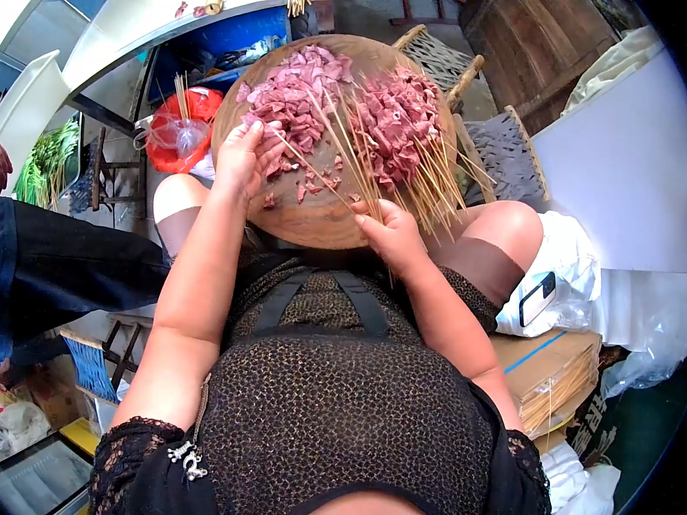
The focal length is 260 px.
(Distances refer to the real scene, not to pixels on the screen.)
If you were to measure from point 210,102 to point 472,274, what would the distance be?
0.711m

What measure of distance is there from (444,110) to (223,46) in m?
0.908

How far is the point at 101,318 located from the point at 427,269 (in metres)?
1.198

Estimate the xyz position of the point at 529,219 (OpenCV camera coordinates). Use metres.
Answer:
(0.293, -0.055, 0.335)

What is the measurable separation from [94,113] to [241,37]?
0.624 m

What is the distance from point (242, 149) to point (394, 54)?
0.394 meters

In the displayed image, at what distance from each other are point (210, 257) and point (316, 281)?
0.528 feet

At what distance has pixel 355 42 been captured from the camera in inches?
16.95

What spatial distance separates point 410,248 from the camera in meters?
0.336

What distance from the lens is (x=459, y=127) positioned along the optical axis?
55.3 cm

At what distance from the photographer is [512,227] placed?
341mm

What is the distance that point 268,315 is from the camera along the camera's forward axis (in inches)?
12.50

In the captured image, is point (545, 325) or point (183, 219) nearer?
point (183, 219)

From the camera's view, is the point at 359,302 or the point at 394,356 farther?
the point at 359,302

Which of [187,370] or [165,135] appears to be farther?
[165,135]

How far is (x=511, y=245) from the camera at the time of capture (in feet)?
1.113

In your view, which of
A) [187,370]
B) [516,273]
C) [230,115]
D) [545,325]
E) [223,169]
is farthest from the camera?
[545,325]

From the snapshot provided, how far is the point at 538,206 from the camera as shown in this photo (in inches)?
22.34

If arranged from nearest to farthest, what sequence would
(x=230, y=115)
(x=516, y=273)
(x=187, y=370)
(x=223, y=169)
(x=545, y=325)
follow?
(x=187, y=370) < (x=223, y=169) < (x=516, y=273) < (x=230, y=115) < (x=545, y=325)

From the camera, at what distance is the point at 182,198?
13.99 inches

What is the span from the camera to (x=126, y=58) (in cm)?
27.6

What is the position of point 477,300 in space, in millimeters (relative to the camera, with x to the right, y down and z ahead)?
(205, 66, 364)

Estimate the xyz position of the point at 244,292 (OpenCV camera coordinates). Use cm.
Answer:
(-15.6, 5.6, 39.3)
